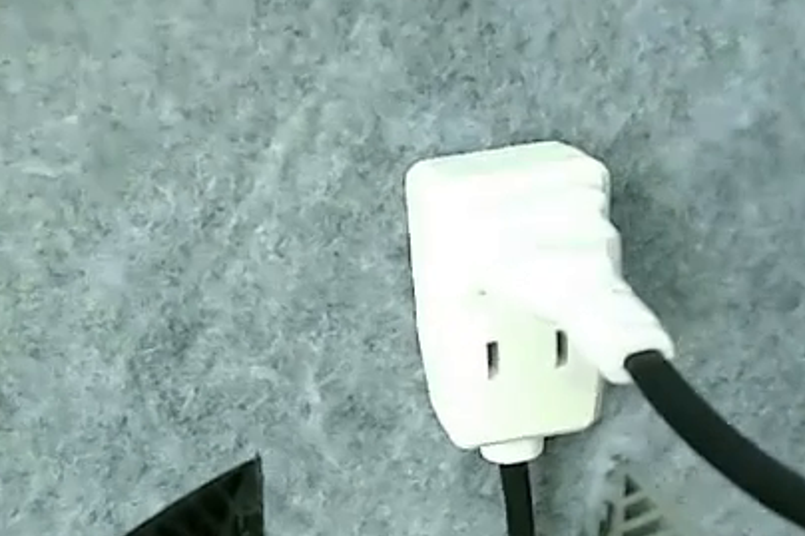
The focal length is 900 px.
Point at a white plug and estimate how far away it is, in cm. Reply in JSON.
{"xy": [527, 311], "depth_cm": 14.7}
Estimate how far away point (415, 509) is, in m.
0.188
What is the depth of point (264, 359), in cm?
17.7
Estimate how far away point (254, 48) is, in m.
0.154
